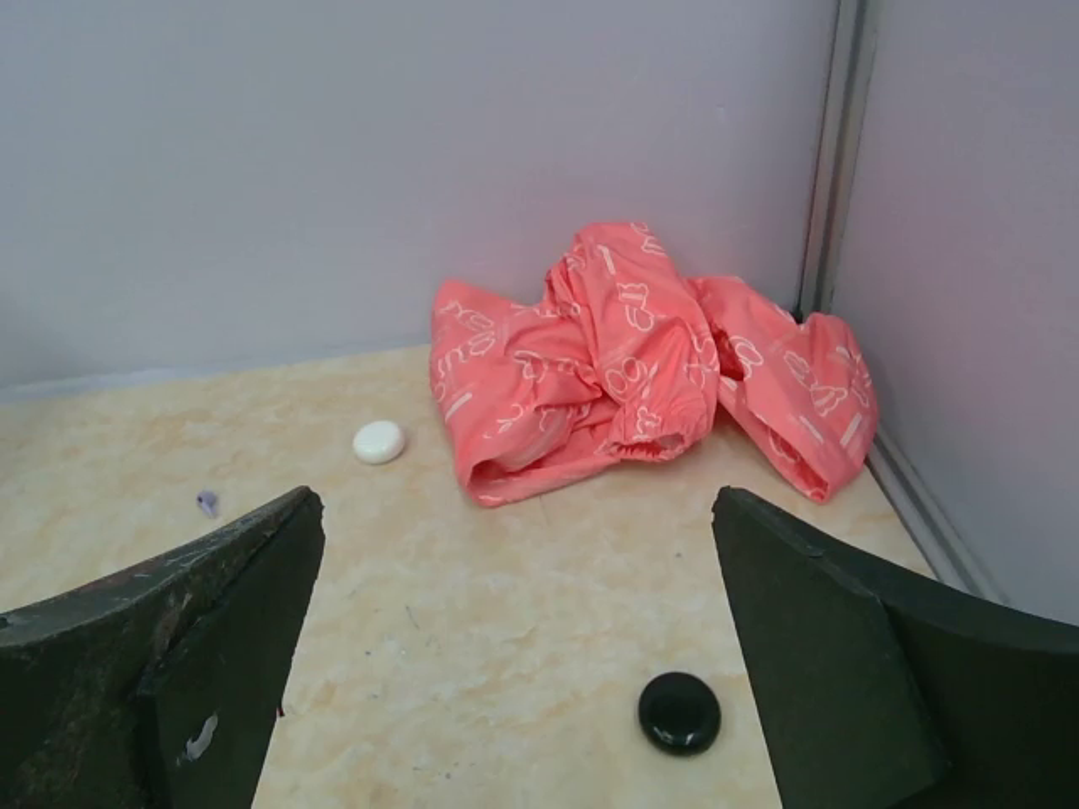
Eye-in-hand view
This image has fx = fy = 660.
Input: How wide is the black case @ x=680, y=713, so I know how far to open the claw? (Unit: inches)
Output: Approximately 1.9 in.
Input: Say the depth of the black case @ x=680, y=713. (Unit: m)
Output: The camera is 0.390 m from the black case @ x=680, y=713.
